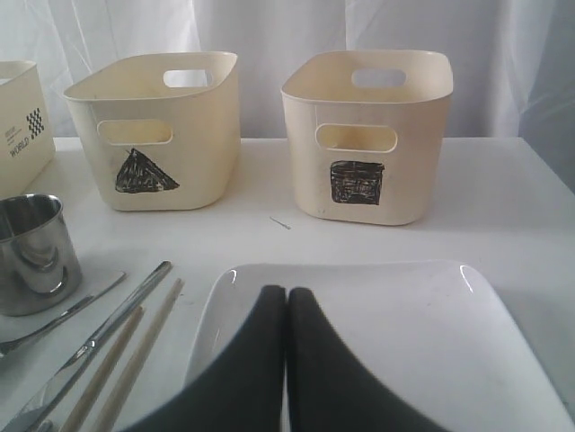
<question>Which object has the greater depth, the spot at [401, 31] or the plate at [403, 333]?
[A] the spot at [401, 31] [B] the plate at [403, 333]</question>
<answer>[A] the spot at [401, 31]</answer>
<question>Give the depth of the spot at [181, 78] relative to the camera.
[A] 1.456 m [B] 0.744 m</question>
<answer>[B] 0.744 m</answer>
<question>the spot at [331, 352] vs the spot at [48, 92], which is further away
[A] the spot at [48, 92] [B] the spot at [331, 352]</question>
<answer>[A] the spot at [48, 92]</answer>
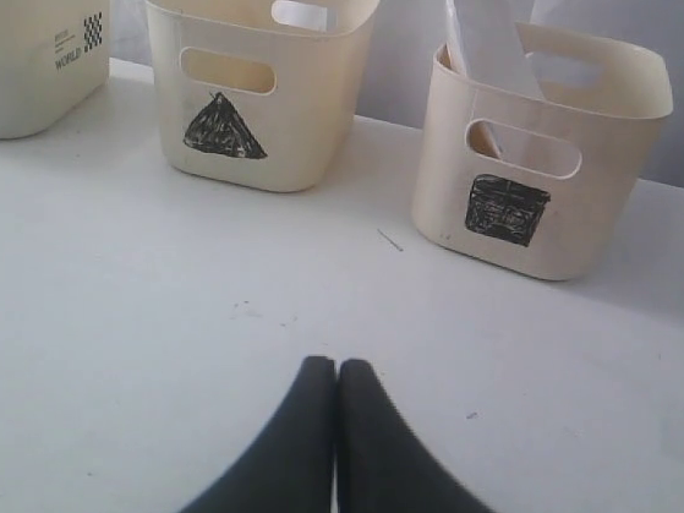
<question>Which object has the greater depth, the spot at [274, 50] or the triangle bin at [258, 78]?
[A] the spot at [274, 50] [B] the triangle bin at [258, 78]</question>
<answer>[B] the triangle bin at [258, 78]</answer>
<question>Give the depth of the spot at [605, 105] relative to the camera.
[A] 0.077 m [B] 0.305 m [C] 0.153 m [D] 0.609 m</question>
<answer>[D] 0.609 m</answer>
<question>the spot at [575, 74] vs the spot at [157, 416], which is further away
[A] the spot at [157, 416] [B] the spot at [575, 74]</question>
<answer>[B] the spot at [575, 74]</answer>
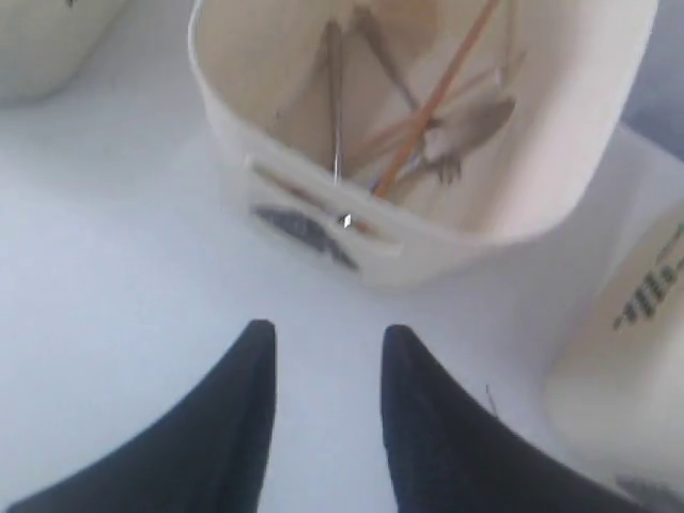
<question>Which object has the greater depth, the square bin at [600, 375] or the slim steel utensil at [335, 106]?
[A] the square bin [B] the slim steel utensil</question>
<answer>[B] the slim steel utensil</answer>
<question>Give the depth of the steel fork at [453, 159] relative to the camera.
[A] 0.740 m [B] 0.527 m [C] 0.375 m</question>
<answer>[C] 0.375 m</answer>
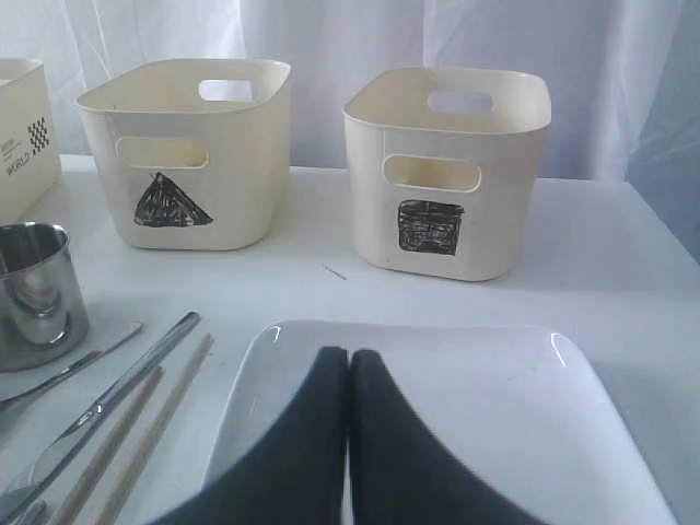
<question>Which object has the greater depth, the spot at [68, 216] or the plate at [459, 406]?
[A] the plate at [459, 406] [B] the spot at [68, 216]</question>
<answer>[B] the spot at [68, 216]</answer>
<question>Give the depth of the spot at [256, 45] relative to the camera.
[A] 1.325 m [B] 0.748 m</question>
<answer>[B] 0.748 m</answer>
